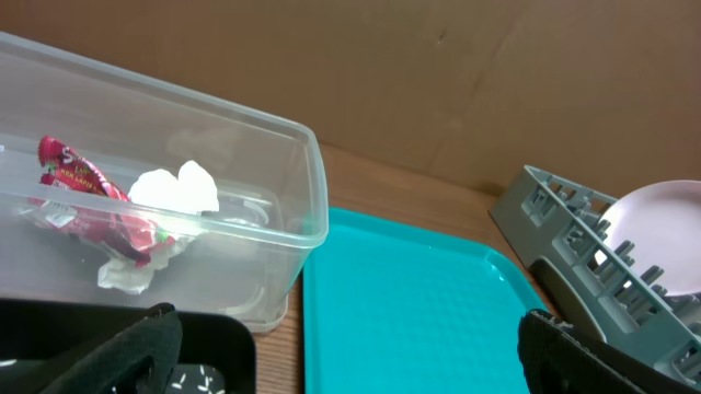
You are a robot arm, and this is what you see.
Give the distance from the end effector fingertips to the teal tray at (420,299).
I'd put it at 30.0 cm.
